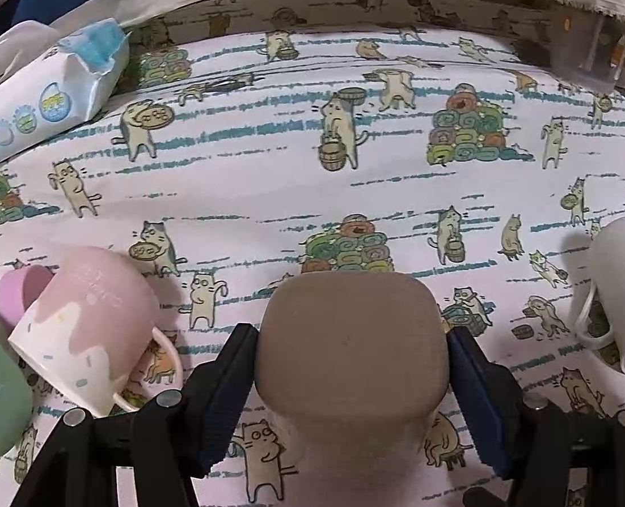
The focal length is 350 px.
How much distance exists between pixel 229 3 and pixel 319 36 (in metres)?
0.098

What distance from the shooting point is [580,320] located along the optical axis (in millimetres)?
203

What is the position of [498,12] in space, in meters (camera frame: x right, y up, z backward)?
(0.214, 0.289, -0.297)

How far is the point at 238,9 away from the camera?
0.894ft

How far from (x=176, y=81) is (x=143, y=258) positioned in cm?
14.1

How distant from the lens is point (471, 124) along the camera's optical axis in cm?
22.6

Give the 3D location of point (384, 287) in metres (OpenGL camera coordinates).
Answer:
(0.025, -0.012, -0.122)

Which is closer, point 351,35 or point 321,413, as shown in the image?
point 321,413

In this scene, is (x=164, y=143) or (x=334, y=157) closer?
(x=164, y=143)

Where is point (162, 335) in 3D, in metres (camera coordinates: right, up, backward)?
(-0.101, -0.054, -0.214)

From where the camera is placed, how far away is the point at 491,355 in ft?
0.675

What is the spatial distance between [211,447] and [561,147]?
0.334m

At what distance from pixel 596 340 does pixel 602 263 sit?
0.063 meters

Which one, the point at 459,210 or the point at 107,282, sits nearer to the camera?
the point at 107,282

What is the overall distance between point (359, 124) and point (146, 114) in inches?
5.49

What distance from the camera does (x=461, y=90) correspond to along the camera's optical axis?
0.207 metres

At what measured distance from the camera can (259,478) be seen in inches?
6.39

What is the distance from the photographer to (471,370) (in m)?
0.087

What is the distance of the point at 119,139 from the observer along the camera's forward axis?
192mm

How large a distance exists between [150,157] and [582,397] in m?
0.325

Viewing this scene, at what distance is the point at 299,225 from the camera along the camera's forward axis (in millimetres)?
252

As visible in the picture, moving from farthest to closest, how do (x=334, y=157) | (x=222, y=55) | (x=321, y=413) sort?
(x=222, y=55)
(x=334, y=157)
(x=321, y=413)

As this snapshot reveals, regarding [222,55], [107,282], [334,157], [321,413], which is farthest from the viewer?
[222,55]
